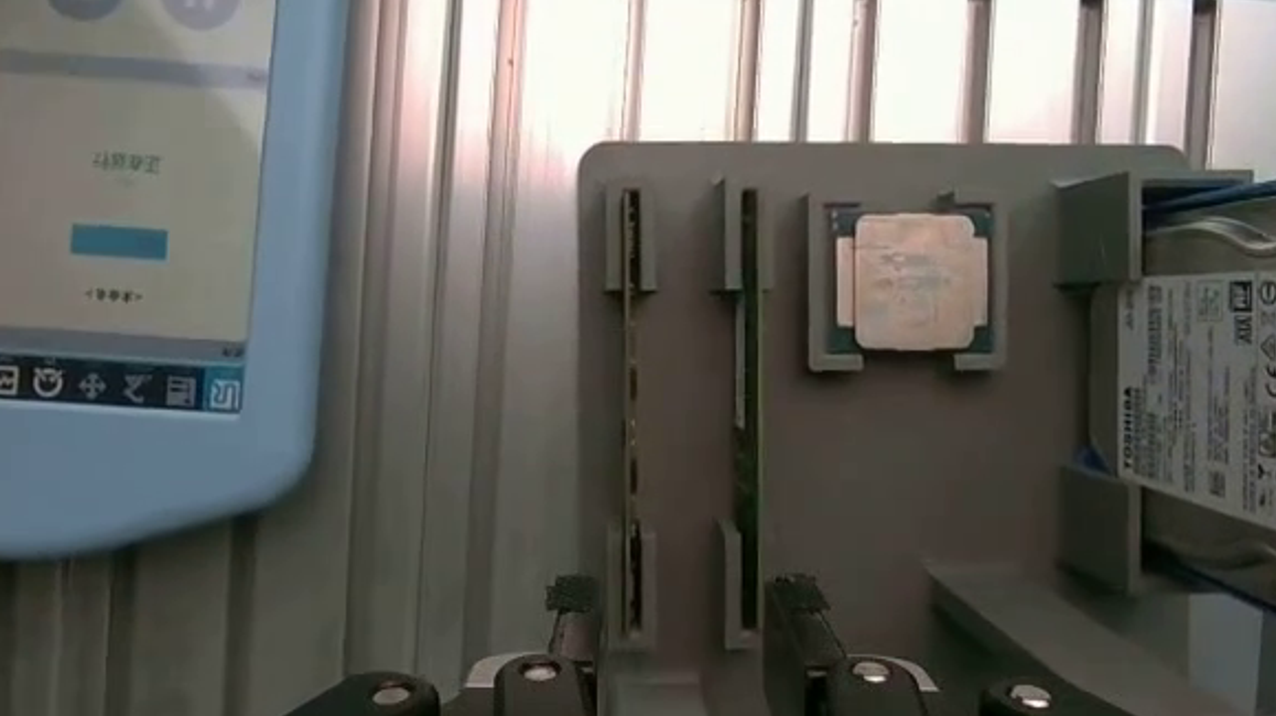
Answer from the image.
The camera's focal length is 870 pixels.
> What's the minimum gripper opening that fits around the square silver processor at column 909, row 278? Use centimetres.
5 centimetres.
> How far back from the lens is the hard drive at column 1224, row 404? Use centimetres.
22 centimetres.
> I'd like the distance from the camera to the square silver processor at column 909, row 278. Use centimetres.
27 centimetres.
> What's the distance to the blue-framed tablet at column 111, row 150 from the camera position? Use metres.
0.25 metres.
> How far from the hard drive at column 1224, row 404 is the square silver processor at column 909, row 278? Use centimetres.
9 centimetres.
